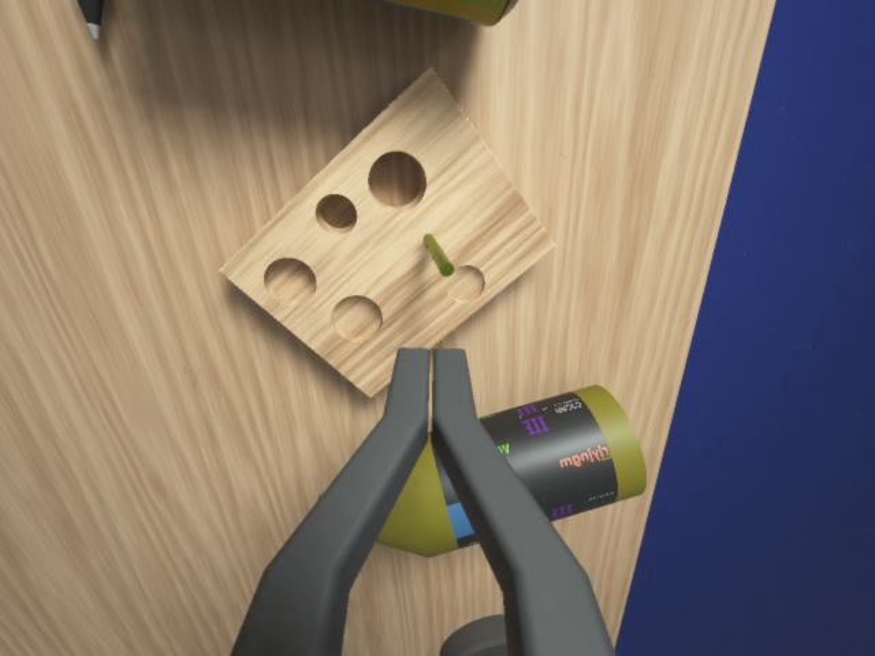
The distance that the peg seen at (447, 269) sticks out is 2 inches.
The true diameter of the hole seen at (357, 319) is 1 inch.
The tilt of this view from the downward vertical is 26°.
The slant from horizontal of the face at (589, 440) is 50°.
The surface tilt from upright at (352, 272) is 90°.
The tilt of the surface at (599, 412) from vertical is 16°.
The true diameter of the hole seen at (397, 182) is 1 inch.
